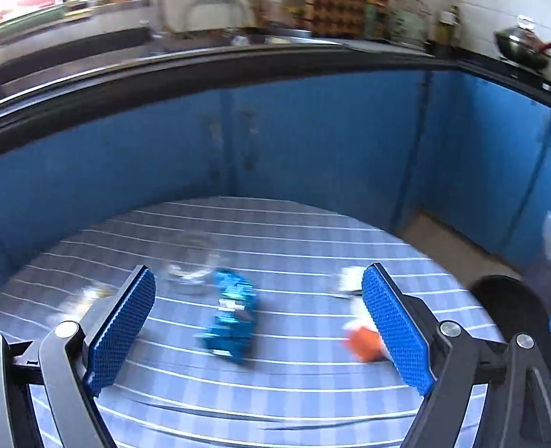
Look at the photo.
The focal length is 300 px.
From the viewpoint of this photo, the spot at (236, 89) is 39.8 centimetres away.
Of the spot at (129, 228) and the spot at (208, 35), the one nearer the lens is the spot at (129, 228).
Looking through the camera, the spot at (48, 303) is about 24.7 centimetres away.
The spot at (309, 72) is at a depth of 47.2 centimetres.
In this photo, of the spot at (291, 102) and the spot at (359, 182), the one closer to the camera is the spot at (291, 102).
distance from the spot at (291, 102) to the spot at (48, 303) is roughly 47.0 centimetres
